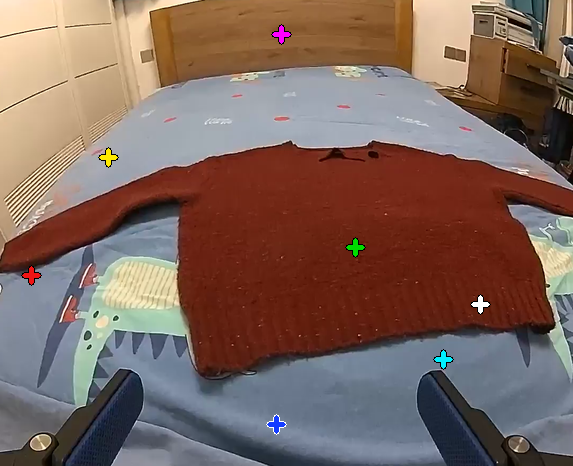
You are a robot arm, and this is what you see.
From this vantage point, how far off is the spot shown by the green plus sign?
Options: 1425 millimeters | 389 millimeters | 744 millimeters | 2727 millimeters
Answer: 389 millimeters
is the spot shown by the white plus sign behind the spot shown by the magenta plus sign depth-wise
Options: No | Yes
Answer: No
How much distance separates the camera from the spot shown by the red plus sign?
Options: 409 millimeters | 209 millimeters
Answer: 409 millimeters
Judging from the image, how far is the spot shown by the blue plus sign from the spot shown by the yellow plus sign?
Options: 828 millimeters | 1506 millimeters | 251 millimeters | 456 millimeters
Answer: 828 millimeters
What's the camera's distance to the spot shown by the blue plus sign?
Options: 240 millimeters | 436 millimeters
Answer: 240 millimeters
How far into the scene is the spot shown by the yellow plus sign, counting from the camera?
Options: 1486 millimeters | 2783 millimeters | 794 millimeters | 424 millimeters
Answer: 794 millimeters
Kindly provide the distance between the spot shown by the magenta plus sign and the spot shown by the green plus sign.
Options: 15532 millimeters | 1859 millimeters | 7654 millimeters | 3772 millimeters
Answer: 1859 millimeters
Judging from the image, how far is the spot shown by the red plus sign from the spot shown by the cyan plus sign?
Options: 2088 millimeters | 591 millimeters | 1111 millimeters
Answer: 591 millimeters
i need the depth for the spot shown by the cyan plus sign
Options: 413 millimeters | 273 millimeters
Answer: 273 millimeters
